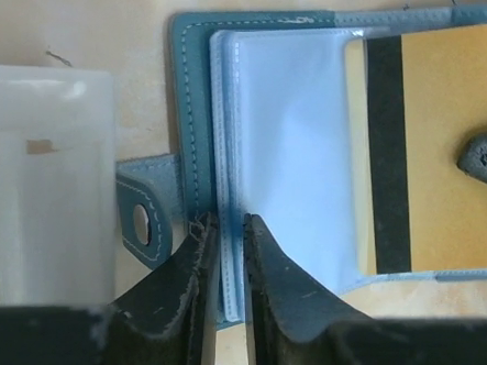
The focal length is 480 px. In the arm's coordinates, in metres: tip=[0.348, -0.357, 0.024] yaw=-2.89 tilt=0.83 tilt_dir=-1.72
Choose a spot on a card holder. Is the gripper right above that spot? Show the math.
Card holder: pixel (169, 180)
Where the gripper would land: (229, 225)
Error right in the picture: about -0.017 m
Error up in the picture: about 0.015 m
Picture right, in the arm's axes = (cos(yaw), sin(yaw)) = (cos(-2.89), sin(-2.89)) = (-0.969, -0.249)
Picture up, in the arm's axes = (-sin(yaw), cos(yaw)) = (0.249, -0.969)
Move = error right * picture right + error up * picture up = -0.017 * (-0.969, -0.249) + 0.015 * (0.249, -0.969) = (0.020, -0.010) m
Target = tip + move = (0.348, -0.357) + (0.020, -0.010) = (0.368, -0.367) m
Distance to move = sqrt(0.020^2 + (-0.010)^2) = 0.022 m
Lined up (within 0.02 m)? 0.022 >= 0.02, so no
